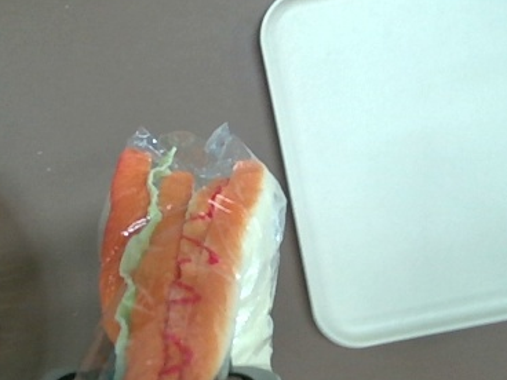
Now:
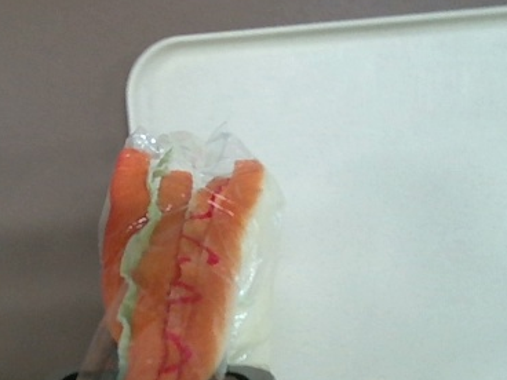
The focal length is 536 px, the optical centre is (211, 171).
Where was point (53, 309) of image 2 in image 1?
hidden
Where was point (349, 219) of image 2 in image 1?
[449, 122]
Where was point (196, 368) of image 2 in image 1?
moved
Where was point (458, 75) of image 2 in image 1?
out of view
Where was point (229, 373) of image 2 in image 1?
on the gripper
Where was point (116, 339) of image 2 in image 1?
on the gripper
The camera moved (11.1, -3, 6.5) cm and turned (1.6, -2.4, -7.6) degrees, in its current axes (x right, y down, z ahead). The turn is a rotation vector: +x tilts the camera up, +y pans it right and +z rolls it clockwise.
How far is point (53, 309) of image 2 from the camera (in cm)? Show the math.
Match in image 1: hidden, so can't triangulate
Depth: about 33.9 cm
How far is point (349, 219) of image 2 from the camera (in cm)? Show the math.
Match in image 1: (449, 122)
Lens distortion: small
With the camera's turn undone = (449, 122) rotated by (-1.6, 2.4, 7.6) degrees = (480, 170)
Disparity in x = 480 - 349 = 131 px
Pixels from centre = 480 - 211 = 269 px
Depth = (focal length * move right - pixels from centre * move ahead) / disparity = (536 * 11.1 - 269 * 6.5) / 131 = (5949.6 - 1748.5) / 131 = 4201.1 / 131 = 32.1 cm
